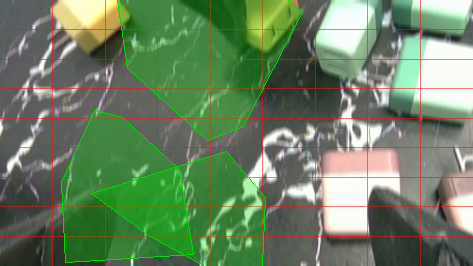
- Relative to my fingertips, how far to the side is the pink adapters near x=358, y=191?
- Should be 2.3 inches to the right.
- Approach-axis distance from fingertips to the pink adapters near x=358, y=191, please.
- Close to 2.0 inches.
